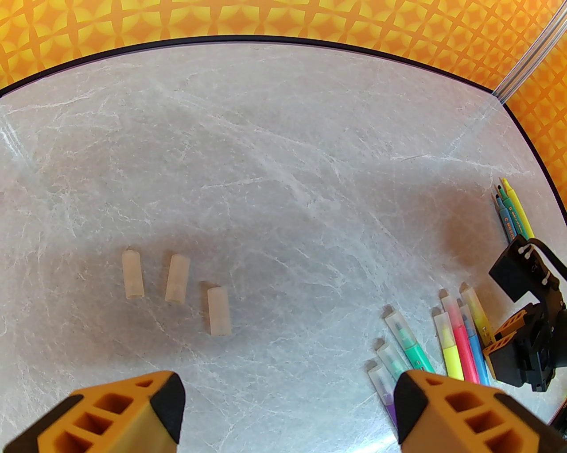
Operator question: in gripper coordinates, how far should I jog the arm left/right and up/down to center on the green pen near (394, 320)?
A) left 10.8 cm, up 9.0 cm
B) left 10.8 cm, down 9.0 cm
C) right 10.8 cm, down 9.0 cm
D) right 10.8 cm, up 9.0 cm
C

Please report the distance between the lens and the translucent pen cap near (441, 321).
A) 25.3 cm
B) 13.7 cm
A

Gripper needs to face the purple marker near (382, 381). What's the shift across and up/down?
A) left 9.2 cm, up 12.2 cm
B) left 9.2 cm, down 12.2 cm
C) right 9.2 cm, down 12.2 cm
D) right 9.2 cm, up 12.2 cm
C

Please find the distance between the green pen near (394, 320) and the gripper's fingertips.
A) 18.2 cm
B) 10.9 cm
A

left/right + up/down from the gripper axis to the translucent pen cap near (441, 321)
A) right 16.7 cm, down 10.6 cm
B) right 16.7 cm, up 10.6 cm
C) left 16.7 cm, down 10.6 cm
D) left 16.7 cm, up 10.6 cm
A

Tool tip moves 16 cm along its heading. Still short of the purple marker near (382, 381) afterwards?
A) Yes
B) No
B

